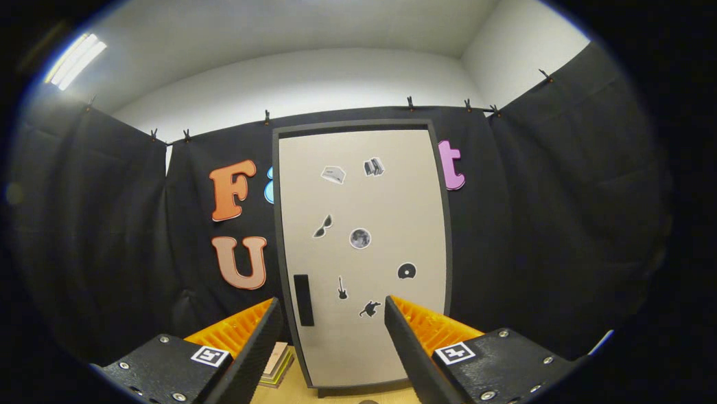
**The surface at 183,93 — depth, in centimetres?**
141.9 centimetres

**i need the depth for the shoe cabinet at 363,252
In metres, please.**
0.440 metres

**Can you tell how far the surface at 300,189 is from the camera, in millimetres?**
447 millimetres

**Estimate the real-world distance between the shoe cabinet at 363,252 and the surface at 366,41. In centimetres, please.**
214.5 centimetres

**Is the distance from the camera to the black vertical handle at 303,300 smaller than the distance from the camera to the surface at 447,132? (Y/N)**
Y

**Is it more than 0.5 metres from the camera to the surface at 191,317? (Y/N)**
Y

